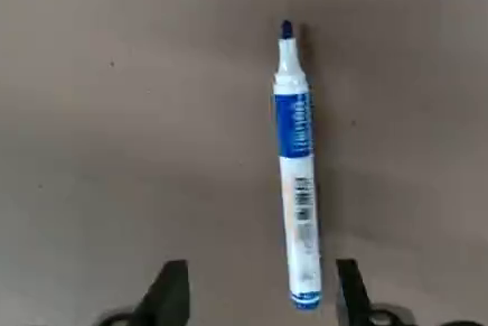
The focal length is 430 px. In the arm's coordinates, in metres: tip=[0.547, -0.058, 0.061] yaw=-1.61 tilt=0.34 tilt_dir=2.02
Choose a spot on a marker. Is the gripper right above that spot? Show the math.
Marker: pixel (294, 167)
Where the gripper would land: (299, 217)
Gap right in the picture ~ -0.002 m
Gap up in the picture ~ 0.024 m
Picture right, in the arm's axes = (cos(yaw), sin(yaw)) = (cos(-1.61), sin(-1.61)) = (-0.039, -0.999)
Picture up, in the arm's axes = (-sin(yaw), cos(yaw)) = (0.999, -0.039)
Move = gap right * picture right + gap up * picture up = -0.002 * (-0.039, -0.999) + 0.024 * (0.999, -0.039) = (0.024, 0.001) m
Target = tip + move = (0.547, -0.058) + (0.024, 0.001) = (0.571, -0.057) m
Distance to move = sqrt(0.024**2 + 0.001**2) = 0.024 m
Lined up (within 0.02 m)? 0.024 >= 0.02, so no
